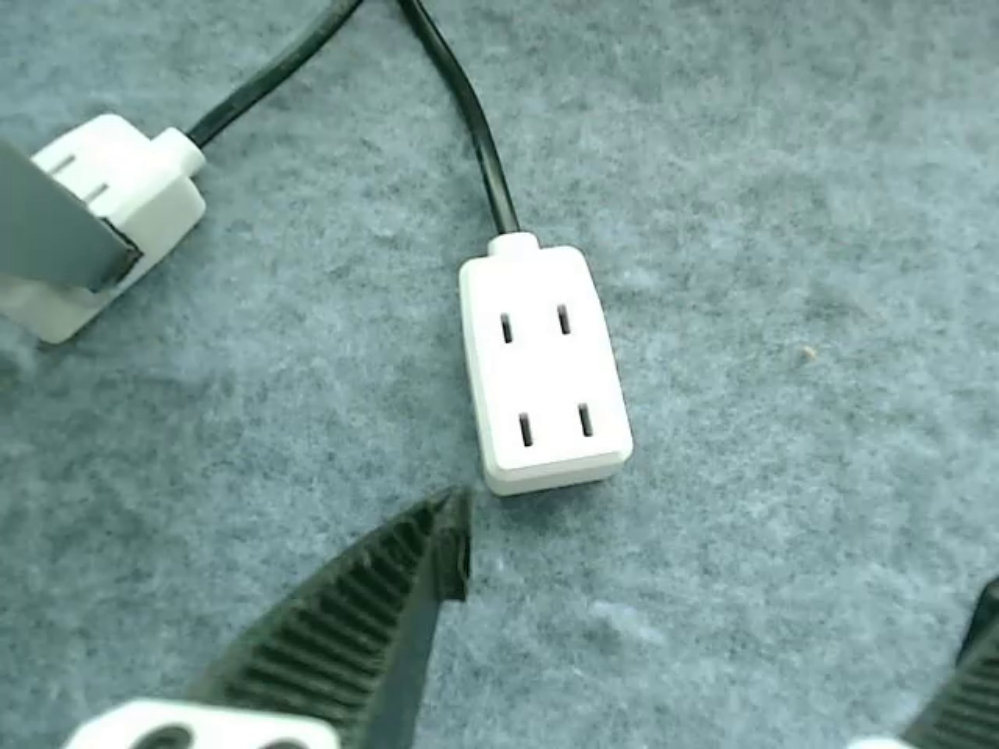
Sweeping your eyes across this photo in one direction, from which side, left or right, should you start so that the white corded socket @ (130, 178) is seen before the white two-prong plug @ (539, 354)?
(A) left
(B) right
(A) left
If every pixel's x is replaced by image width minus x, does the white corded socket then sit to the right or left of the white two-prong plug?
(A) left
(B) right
(B) right
